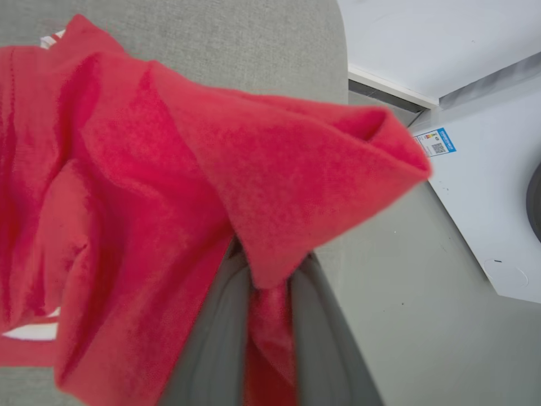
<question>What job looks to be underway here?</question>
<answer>The gripper seems to be picking up or moving a red cloth.</answer>
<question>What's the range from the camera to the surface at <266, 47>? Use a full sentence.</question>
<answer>Along the camera's viewing axis, the surface at <266, 47> is 0.22 m out.</answer>
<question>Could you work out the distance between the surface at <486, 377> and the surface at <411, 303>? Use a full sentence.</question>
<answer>The real-world distance between the surface at <486, 377> and the surface at <411, 303> is approximately 0.38 m.</answer>
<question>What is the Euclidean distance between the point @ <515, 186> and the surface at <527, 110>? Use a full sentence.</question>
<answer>The actual distance between the point @ <515, 186> and the surface at <527, 110> is close to 0.23 m.</answer>
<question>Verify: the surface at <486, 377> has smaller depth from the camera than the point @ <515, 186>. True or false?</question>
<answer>False</answer>
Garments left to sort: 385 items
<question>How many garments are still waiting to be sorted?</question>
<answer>There are 385 items left to sort.</answer>
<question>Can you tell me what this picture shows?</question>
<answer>A gripper is holding a piece of red fabric above a grey surface, with a white object bearing a small blue and white label nearby.</answer>
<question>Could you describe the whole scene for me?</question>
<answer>A bunched red cloth with some white parts fills the left and middle of the view, pinched between dark grey gripper fingers. Behind it is a grey, fabric-like surface with a rounded edge, and a smooth pale grey floor lies beyond. On the right are white panels, one with a blue and white sticker and part of a dark round shape at the edge.</answer>
